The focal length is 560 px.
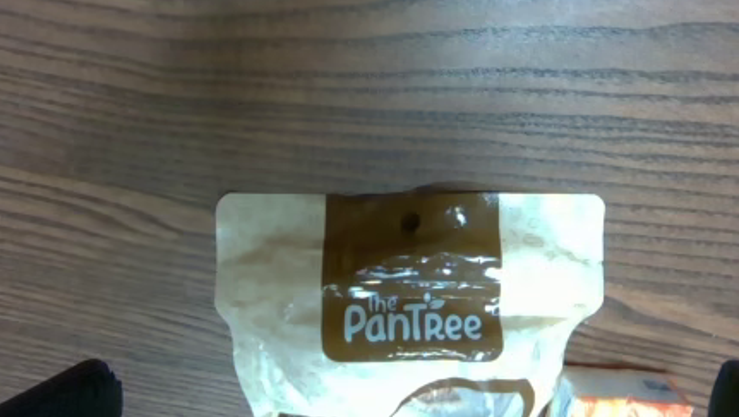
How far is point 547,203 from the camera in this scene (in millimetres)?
217

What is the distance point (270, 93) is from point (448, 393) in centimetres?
13.6

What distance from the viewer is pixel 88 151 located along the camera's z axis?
0.735 feet

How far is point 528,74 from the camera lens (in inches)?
8.05

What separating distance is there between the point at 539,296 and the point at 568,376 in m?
0.049

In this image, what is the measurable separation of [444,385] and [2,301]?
0.191 meters

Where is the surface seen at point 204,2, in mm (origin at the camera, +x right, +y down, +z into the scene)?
(-59, -74, 203)

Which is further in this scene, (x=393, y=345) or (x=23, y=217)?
(x=23, y=217)

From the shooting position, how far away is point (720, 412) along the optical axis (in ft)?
0.265

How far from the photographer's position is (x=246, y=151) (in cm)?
22.0

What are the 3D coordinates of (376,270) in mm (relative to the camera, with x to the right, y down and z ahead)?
(3, 23, 214)

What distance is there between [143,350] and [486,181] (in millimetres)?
166

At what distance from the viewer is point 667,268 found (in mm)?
226

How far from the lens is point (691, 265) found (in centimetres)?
22.5

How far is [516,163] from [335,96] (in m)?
0.075

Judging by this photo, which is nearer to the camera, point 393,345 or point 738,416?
point 738,416

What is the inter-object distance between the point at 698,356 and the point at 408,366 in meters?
0.134

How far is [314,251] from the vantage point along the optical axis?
0.218 m

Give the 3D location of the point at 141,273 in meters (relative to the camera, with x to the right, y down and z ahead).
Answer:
(-0.095, 0.027, 0.240)

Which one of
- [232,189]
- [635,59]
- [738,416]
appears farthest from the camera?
[232,189]

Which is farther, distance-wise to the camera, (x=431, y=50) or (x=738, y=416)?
(x=431, y=50)

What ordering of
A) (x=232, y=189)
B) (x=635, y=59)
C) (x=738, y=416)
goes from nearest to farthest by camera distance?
(x=738, y=416)
(x=635, y=59)
(x=232, y=189)

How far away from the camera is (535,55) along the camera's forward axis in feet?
0.663
